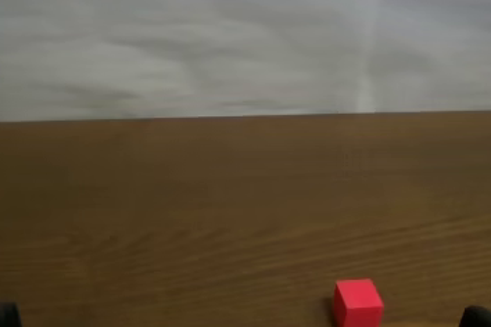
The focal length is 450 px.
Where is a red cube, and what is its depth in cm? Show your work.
Pixel: (358, 306)
Edges: (333, 306), (383, 306)
Size in pixels = 383 − 333 = 50 px
True size ≈ 3.4 cm
Distance from the camera = focal length × true size ÷ size in pixels = 450 × 3.4 ÷ 50 = 30.6 cm
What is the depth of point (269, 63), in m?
0.627
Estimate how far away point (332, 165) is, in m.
0.533
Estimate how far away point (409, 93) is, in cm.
67.1
